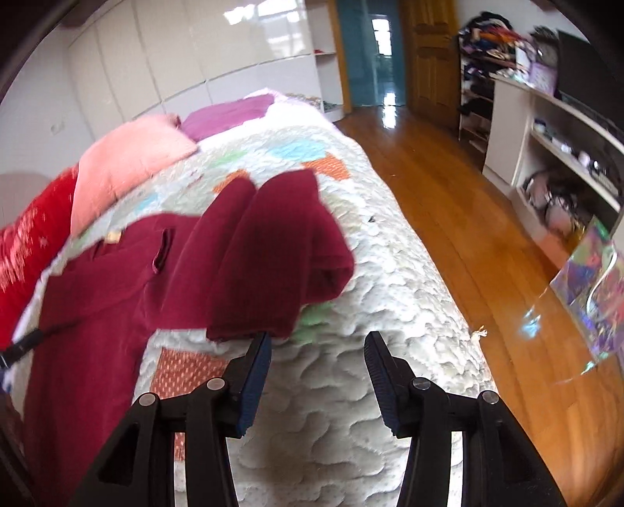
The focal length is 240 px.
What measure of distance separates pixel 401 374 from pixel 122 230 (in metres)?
0.504

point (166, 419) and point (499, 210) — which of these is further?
point (499, 210)

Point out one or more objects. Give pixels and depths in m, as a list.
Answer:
- wooden floor (468, 218): 1.033 m

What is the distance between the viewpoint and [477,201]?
1.109 metres

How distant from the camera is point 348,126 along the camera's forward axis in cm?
211.3

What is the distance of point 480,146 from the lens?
148.3 cm

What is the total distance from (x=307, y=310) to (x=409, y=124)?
2.655 metres

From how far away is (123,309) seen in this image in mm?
216

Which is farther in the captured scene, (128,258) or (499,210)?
(499,210)

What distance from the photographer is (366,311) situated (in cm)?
18.0

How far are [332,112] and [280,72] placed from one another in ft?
2.729

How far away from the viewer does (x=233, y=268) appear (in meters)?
0.155

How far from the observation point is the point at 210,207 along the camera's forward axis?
0.682 ft

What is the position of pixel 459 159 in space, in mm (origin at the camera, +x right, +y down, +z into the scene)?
(1113, -882, 1444)

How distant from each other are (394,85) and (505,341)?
10.902 feet

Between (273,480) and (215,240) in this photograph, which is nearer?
(273,480)

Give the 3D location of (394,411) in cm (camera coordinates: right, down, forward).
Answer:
(2.7, 4.6, 6.9)

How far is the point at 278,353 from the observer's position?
16.8 cm
